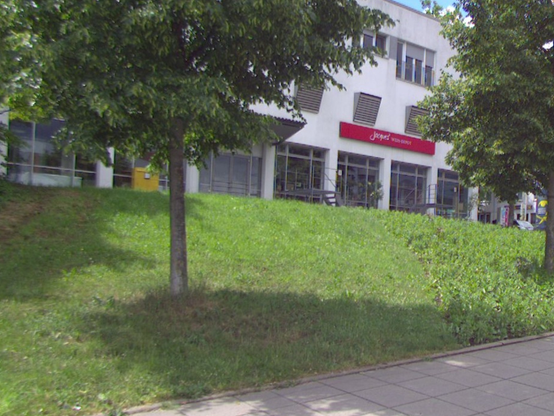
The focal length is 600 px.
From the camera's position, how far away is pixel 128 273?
955 centimetres

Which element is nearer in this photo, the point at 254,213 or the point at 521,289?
the point at 521,289

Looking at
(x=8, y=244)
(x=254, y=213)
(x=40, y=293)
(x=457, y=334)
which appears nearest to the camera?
(x=457, y=334)

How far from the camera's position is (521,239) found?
16318mm

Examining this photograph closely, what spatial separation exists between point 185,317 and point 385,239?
9.09 m

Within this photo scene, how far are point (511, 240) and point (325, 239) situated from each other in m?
5.46

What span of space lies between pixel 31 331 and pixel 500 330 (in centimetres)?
532

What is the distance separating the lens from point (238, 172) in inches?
1322

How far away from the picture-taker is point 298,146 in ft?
111

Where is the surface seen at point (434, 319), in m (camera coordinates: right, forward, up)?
(2.05, 7.51, -1.39)

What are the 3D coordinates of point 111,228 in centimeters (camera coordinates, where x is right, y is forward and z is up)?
(-317, 1236, -41)

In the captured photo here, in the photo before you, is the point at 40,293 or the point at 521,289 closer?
the point at 40,293

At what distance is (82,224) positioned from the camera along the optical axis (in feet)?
41.7

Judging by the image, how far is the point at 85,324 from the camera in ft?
21.3

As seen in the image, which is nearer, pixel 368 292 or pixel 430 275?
pixel 368 292

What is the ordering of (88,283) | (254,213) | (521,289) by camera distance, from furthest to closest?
(254,213)
(521,289)
(88,283)

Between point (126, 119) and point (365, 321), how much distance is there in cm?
346

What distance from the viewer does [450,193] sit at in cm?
3248

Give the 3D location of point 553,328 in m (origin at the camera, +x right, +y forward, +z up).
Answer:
(3.70, 7.51, -1.55)

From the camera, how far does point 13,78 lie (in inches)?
239

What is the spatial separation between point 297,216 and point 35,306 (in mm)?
10362

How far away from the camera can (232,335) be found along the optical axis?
6329 mm

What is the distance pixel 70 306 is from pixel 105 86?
2525 mm
